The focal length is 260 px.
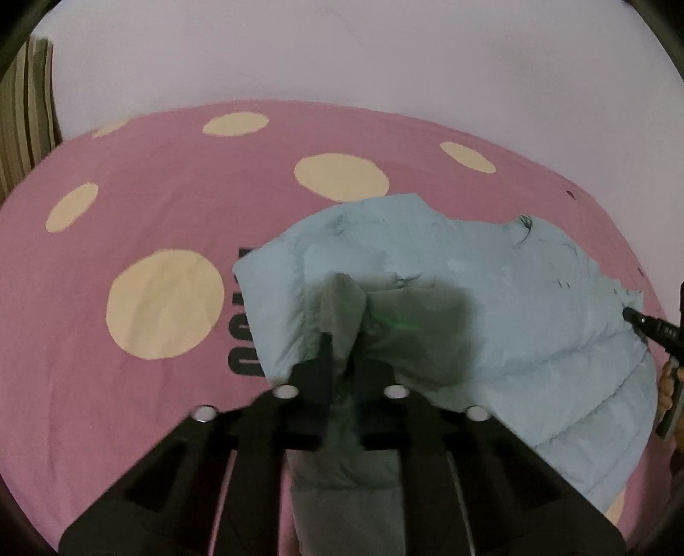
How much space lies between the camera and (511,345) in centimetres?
15.9

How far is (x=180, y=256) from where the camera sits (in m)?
0.194

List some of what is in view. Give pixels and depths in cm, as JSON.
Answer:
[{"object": "light blue puffer jacket", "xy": [492, 265], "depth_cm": 21.1}]

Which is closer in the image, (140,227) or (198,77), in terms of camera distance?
(140,227)

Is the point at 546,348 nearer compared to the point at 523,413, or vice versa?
the point at 523,413

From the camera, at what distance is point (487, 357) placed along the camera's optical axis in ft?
0.500

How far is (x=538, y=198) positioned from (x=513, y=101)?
0.870ft

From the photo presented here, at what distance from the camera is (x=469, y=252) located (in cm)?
21.3

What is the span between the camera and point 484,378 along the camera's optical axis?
15.0 cm

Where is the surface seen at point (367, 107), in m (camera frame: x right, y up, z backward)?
(0.054, 0.352, -0.466)

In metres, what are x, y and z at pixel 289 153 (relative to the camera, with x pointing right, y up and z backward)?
(-0.065, 0.158, -0.306)

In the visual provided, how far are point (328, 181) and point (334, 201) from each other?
0.035 m

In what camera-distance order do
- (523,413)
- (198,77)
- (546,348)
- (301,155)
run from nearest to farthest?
1. (523,413)
2. (546,348)
3. (301,155)
4. (198,77)

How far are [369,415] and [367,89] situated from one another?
558 mm

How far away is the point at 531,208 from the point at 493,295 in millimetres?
275

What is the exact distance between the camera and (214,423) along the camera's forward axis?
63 millimetres

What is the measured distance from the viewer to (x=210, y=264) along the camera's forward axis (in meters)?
0.194

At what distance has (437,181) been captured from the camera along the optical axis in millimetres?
319
